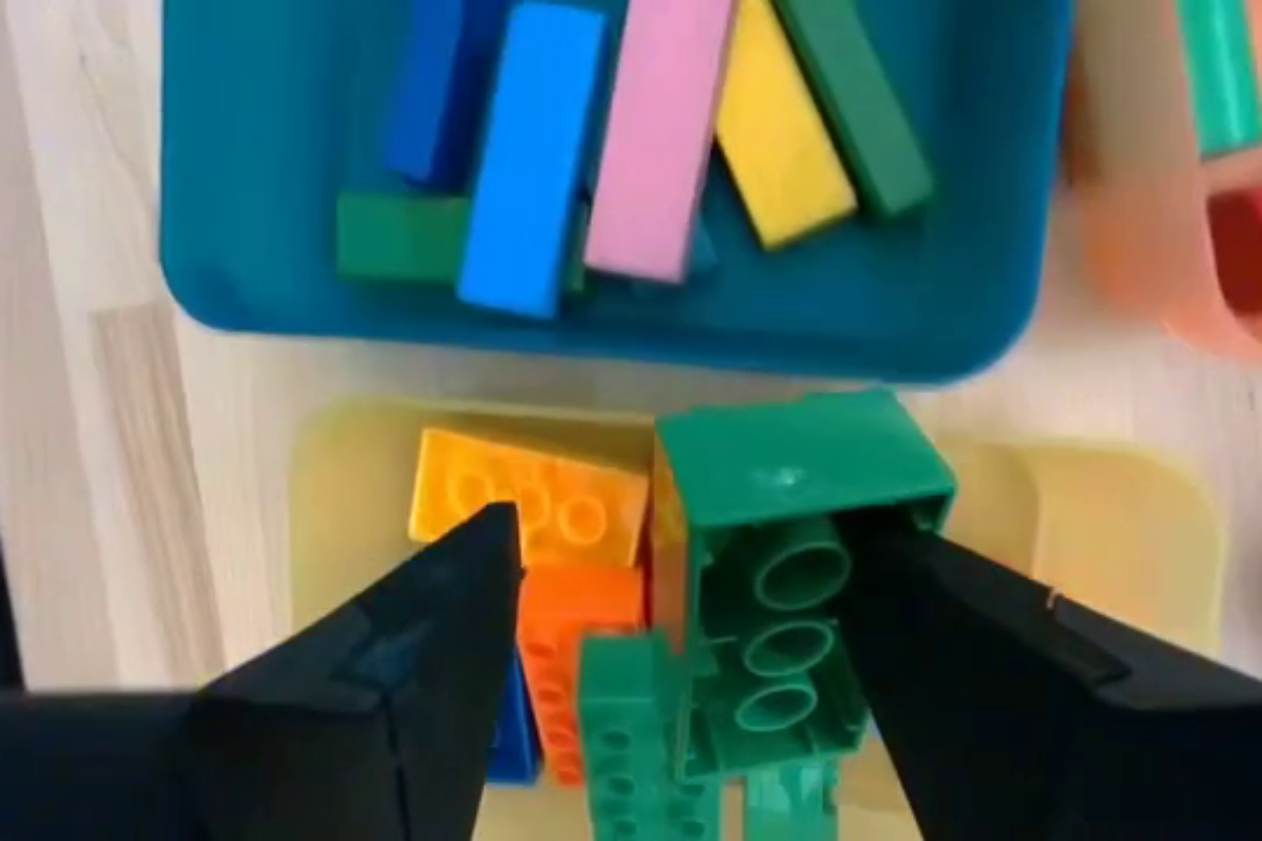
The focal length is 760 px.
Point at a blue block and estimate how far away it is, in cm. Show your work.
Position in the image: (529, 178)
Edges: (484, 149), (583, 167)
Apparent size = √((583 - 484)² + (167 - 149)²) = 101 px
Physical size ≈ 2.5 cm
Depth = focal length · physical size / apparent size = 760 · 2.5 / 101 = 18.8 cm
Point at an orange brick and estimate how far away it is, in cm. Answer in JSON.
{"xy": [580, 501], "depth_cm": 20.0}
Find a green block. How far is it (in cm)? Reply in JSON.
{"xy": [875, 141], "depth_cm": 17.7}
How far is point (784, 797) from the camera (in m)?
0.191
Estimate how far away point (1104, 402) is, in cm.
19.2
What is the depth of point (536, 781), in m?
0.234
